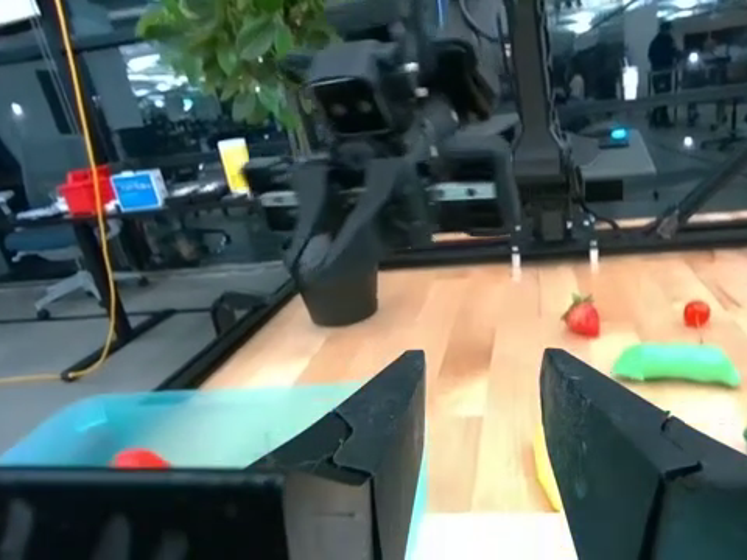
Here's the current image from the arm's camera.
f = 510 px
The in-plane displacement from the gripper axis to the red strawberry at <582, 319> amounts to 13.0 cm to the right and 14.8 cm down.
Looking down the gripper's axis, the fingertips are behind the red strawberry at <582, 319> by 36.4 cm.
